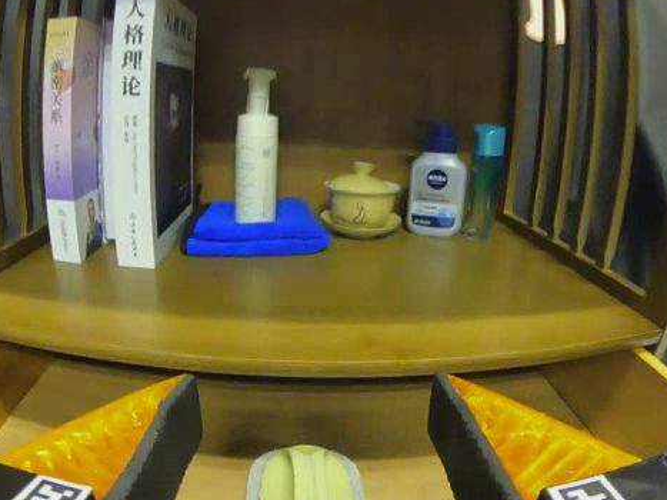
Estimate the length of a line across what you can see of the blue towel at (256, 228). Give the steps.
True size ≈ 12.2 cm
Opposite edges: (194, 231), (322, 225)
Apparent size = sqrt((322 - 194)^2 + (231 - 225)^2) = 128 px
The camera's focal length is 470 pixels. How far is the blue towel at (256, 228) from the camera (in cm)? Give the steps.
Depth = focal length * true size / apparent size = 470 * 12.2 / 128 = 44.8 cm
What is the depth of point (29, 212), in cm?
38.0
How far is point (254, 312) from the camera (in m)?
0.314
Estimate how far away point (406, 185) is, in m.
0.595
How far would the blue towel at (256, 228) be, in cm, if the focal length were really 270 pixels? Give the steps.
Depth = focal length * true size / apparent size = 270 * 12.2 / 128 = 25.7 cm
